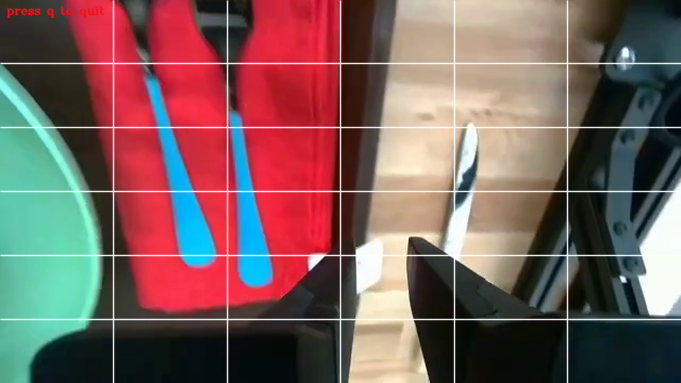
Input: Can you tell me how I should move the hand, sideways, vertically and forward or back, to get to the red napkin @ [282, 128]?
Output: To touch the red napkin @ [282, 128], the robot must shift its gripper 44 millimeters to the left, 24 millimeters up and 83 millimeters forward.
